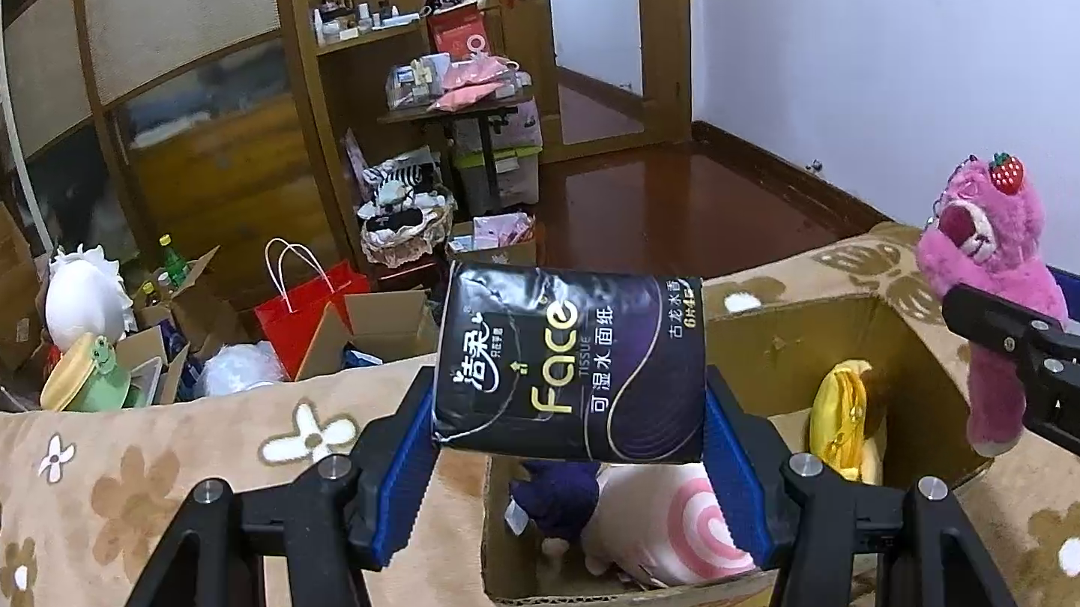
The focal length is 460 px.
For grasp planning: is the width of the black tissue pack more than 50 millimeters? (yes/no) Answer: yes
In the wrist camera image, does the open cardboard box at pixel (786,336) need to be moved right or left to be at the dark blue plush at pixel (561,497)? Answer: left
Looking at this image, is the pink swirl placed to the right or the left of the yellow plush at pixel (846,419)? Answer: left
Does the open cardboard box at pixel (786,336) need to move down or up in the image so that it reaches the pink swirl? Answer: down
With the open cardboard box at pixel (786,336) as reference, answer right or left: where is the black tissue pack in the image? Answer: left
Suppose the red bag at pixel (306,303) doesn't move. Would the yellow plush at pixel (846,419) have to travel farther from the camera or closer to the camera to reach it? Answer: farther
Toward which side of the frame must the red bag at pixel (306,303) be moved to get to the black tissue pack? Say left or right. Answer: right
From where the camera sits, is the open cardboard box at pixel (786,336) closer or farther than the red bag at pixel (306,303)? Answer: closer
